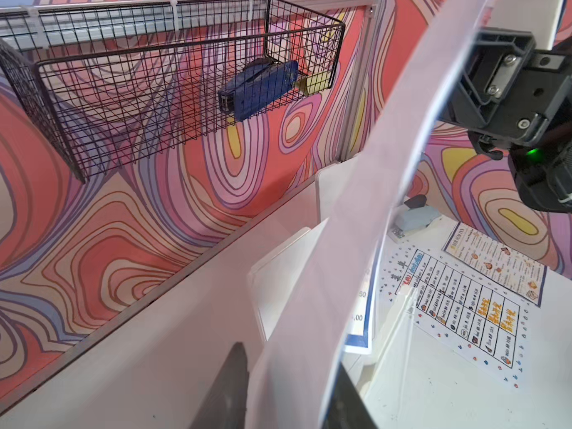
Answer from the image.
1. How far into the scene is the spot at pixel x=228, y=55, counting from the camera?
Roughly 472mm.
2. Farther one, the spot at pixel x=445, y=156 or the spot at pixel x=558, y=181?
the spot at pixel x=445, y=156
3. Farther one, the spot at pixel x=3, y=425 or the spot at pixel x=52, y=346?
I think the spot at pixel x=52, y=346.
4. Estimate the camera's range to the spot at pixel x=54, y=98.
The camera is 325mm from the spot at pixel x=54, y=98.
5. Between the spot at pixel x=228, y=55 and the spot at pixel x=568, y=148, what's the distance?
I'd say 467mm.
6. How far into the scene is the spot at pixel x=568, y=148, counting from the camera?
270mm from the camera.
